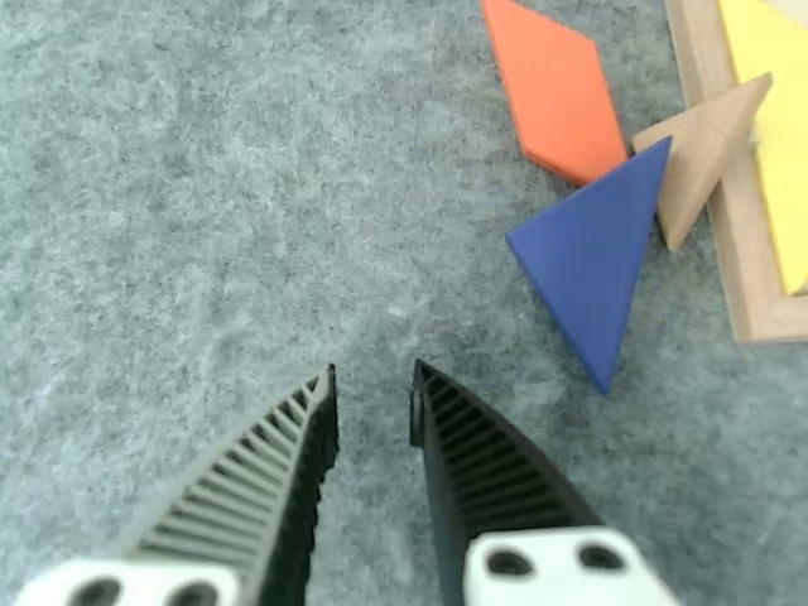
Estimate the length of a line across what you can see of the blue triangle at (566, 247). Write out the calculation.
Actual size ≈ 3.3 cm
Opposite edges: (509, 233), (639, 266)
Size in the image = sqrt((639 - 509)^2 + (266 - 233)^2) = 134 px
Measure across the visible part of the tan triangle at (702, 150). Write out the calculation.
Actual size ≈ 2.0 cm
Opposite edges: (659, 124), (726, 165)
Size in the image = sqrt((726 - 659)^2 + (165 - 124)^2) = 79 px
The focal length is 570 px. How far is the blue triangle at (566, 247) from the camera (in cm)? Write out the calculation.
Distance = focal length * actual size / size in the image = 570 * 3.3 / 134 = 14.0 cm
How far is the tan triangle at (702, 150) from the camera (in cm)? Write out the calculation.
Distance = focal length * actual size / size in the image = 570 * 2.0 / 79 = 14.4 cm
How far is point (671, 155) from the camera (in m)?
0.151
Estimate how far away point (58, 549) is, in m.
0.145
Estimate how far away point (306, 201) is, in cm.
16.4
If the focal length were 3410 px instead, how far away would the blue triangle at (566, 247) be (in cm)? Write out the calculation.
Distance = focal length * actual size / size in the image = 3410 * 3.3 / 134 = 84.0 cm
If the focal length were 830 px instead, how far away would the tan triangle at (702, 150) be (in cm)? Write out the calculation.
Distance = focal length * actual size / size in the image = 830 * 2.0 / 79 = 21.0 cm
